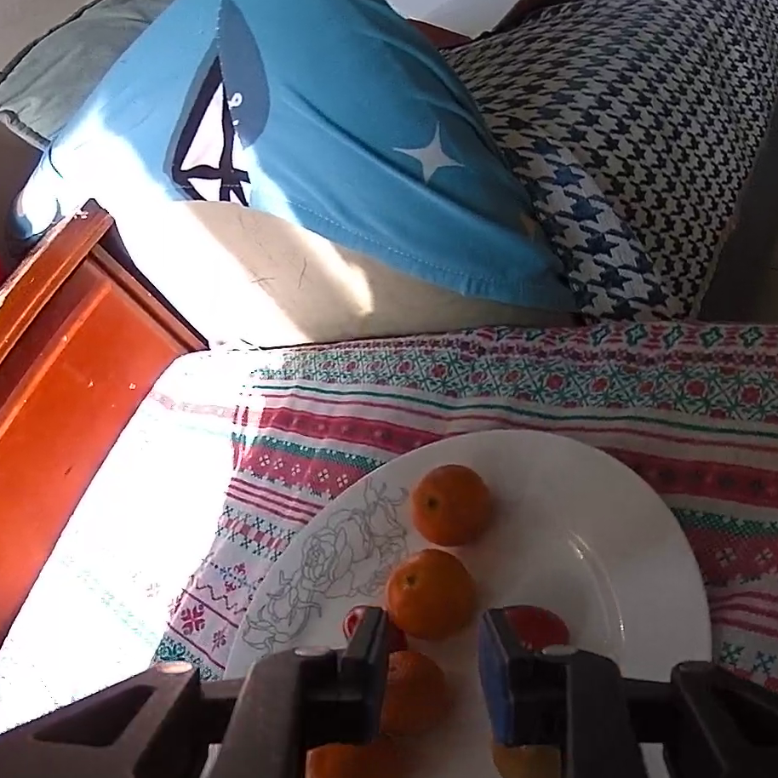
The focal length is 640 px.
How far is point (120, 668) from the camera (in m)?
0.329
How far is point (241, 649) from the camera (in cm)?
27.0
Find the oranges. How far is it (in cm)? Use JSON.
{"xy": [431, 594], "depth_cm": 21.7}
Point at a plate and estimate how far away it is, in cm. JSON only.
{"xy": [614, 533], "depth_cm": 20.7}
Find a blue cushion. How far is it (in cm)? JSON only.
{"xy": [308, 141], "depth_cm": 24.5}
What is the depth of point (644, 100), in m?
0.383
